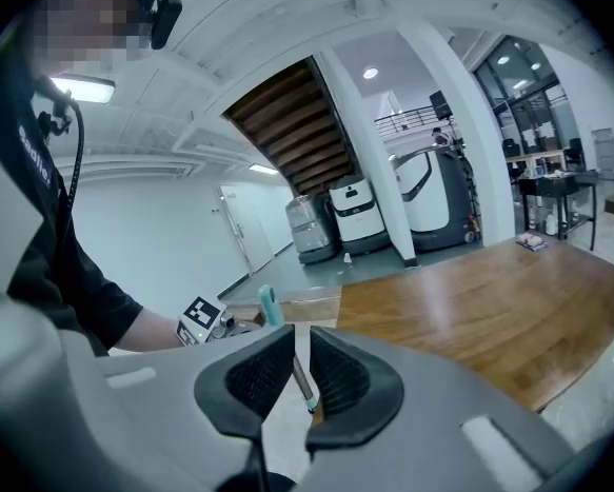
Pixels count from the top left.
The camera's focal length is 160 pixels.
Is the distance from the camera to point [230, 309] smaller than the distance from the camera to point [322, 309]? Answer yes or no. no
How far are point [230, 309] and point [243, 291] from each other (m)? No need to be exact. 0.4
What's the distance to point [447, 266] from the camera position (m)? No need to be exact. 0.5
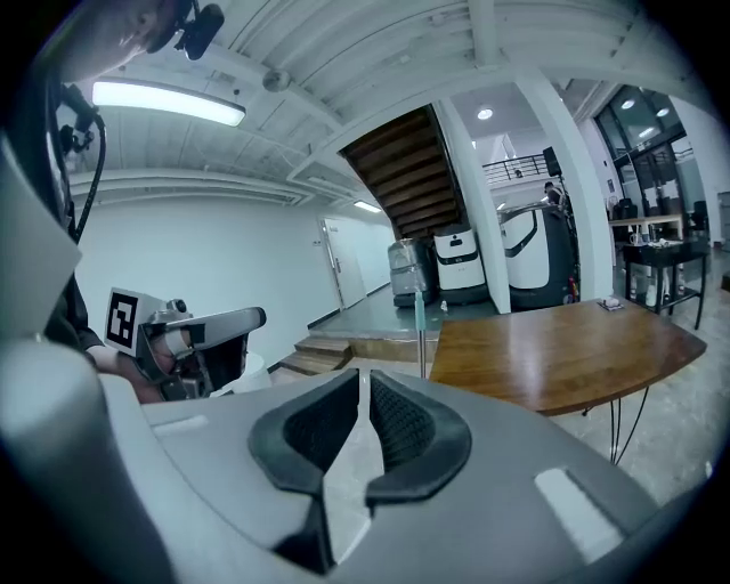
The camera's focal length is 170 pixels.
Is the distance from the camera to point [460, 306] smaller than the distance from the camera to point [340, 324]? Answer yes or no. yes
How far are point [460, 306] and point [340, 324] from each other (m)? No need to be exact. 1.8
What's the distance to point [264, 265] from the camera position (m)? No need to be exact. 2.3
